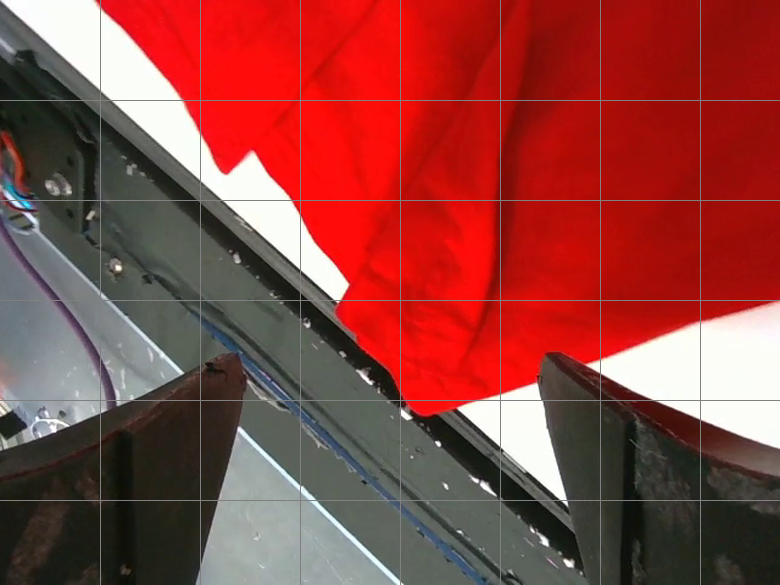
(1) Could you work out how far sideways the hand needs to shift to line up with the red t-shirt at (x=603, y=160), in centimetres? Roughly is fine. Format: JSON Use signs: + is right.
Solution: {"right_cm": 6}
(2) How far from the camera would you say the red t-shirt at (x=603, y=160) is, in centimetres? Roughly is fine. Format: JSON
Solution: {"value_cm": 15}
